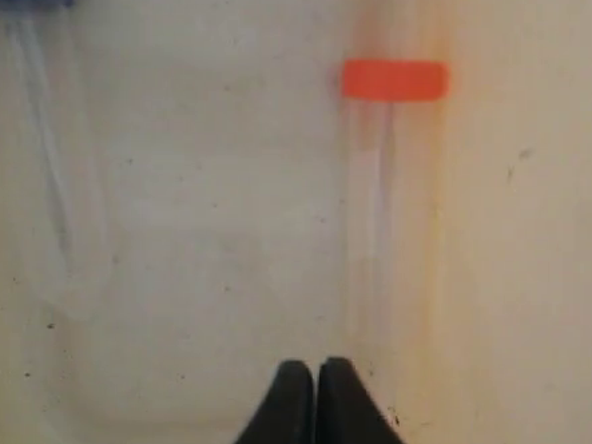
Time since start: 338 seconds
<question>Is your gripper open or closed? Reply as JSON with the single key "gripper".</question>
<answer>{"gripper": "closed"}</answer>
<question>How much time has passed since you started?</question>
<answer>338 seconds</answer>
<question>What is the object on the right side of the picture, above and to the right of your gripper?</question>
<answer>It is a clear tube with an orange-red cap.</answer>
<question>I want to know how far the blue-capped tube at pixel (40, 141) is from the orange-capped tube at pixel (369, 221). (in inches)</question>
<answer>Just about 5 inches.</answer>
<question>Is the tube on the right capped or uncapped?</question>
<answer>Capped</answer>
